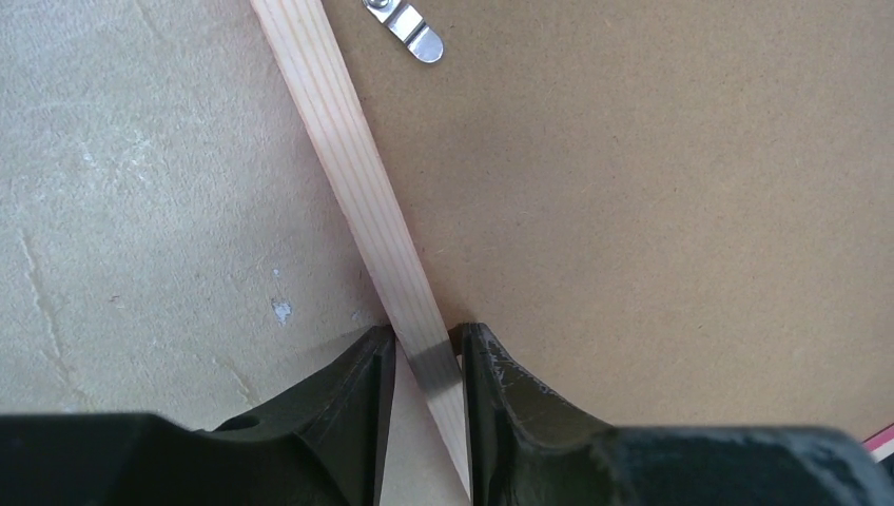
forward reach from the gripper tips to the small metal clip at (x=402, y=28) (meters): 0.038
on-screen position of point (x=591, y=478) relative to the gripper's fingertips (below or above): below
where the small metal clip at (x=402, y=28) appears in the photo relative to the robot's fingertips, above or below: above
